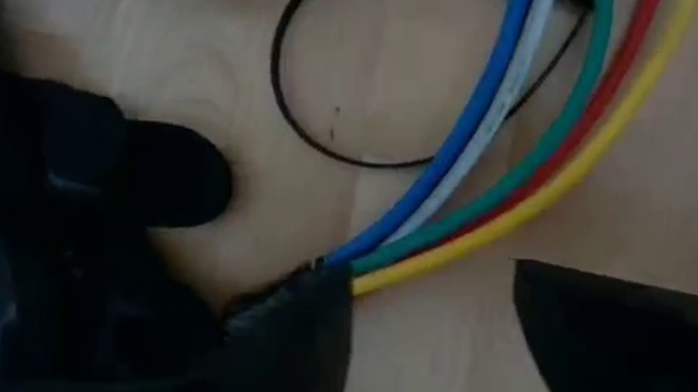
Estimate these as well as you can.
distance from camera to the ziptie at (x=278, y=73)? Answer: 14.5 cm
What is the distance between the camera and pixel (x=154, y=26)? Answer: 15.5 cm
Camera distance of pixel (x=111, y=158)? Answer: 14.7 cm
